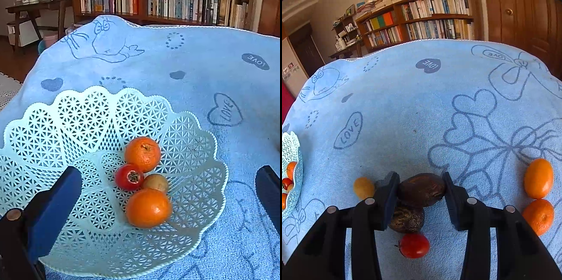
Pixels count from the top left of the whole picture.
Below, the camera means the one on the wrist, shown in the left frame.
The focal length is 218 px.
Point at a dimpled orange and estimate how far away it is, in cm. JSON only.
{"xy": [142, 154], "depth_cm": 21.6}
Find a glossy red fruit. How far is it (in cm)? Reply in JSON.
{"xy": [129, 177], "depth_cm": 19.1}
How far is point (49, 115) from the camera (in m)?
0.225
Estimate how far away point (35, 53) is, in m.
2.516
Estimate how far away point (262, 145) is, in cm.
27.2
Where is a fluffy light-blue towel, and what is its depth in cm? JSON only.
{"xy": [204, 73], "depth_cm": 41.6}
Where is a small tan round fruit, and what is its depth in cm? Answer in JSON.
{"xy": [155, 181], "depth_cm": 19.6}
